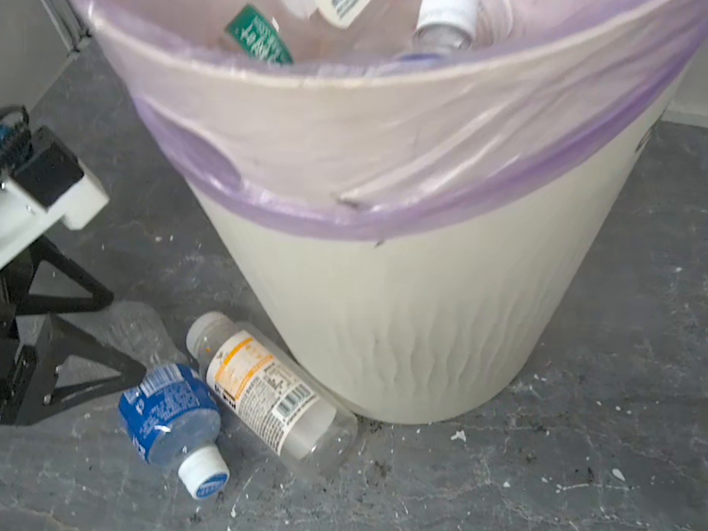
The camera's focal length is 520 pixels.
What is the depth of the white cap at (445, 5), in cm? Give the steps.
Real size ~ 2.9 cm
Edge pixels: (421, 2), (479, 11)
Size in pixels = sqrt((479 - 421)**2 + (11 - 2)**2) = 59 px
Distance = focal length * real size / size in pixels = 520 * 2.9 / 59 = 25.6 cm
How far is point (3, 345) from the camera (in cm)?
30.6
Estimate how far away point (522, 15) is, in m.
0.326
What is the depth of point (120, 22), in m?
0.157
